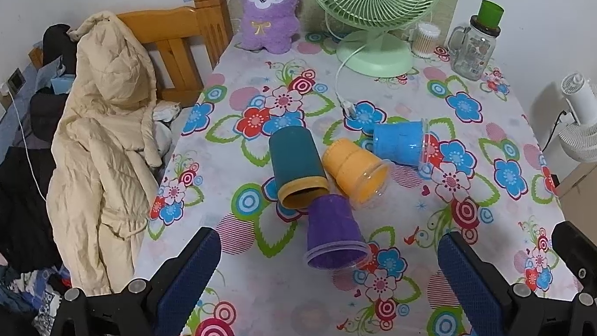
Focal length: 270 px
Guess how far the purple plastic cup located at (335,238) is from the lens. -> 0.267 meters
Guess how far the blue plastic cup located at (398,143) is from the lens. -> 0.368 meters
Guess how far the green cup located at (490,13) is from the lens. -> 0.423 meters
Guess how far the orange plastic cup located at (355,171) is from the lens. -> 0.325 meters
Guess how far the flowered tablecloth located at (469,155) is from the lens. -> 0.424 meters
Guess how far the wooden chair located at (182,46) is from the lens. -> 0.623 meters
